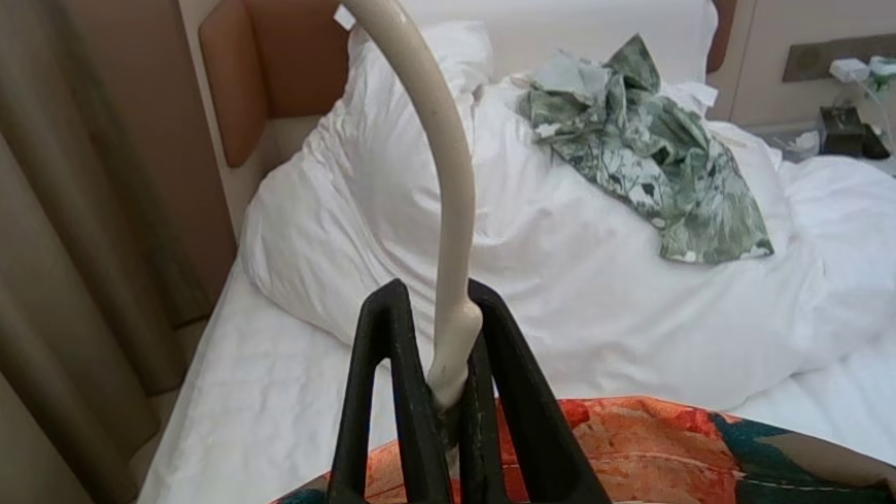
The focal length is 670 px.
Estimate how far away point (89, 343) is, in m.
1.645
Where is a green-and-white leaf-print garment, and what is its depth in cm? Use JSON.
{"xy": [639, 146], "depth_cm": 90.3}
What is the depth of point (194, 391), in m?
1.126
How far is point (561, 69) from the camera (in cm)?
101.0
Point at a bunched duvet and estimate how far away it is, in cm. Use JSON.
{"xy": [537, 262], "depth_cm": 92.3}
